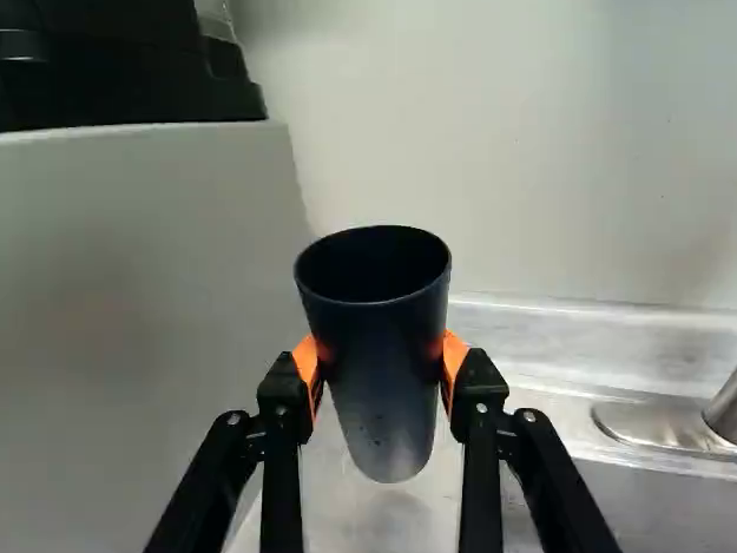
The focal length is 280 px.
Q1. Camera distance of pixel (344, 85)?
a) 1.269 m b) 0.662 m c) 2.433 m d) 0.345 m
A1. d)

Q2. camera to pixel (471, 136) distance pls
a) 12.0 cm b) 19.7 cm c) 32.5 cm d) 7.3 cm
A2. c)

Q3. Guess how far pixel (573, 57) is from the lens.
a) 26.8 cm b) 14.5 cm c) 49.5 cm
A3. a)

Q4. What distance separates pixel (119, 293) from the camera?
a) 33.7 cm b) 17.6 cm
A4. b)

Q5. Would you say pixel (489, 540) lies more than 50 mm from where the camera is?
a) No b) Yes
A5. b)

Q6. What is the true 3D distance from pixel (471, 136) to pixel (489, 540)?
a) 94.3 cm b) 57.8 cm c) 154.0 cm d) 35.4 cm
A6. d)

